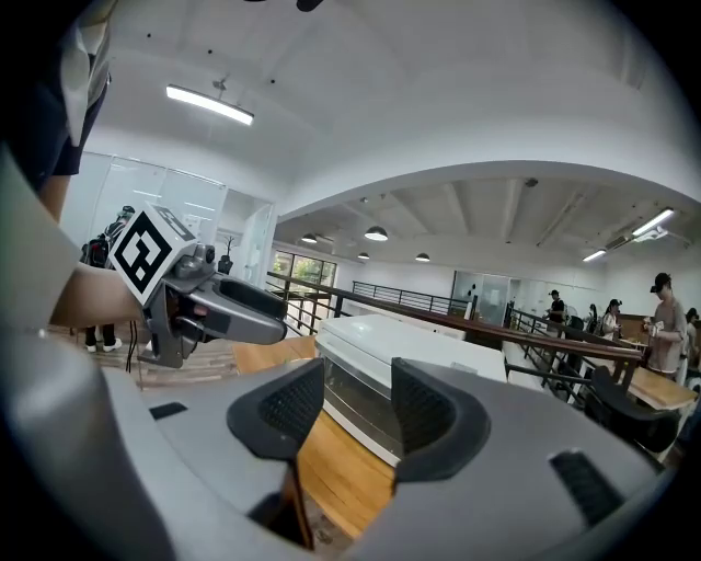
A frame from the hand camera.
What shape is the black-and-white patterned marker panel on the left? square
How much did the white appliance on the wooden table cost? can't tell from the photo
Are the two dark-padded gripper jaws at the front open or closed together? open
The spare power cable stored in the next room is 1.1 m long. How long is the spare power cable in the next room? The spare power cable is 1.1 m long.
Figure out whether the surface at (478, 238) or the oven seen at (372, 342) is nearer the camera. The oven seen at (372, 342).
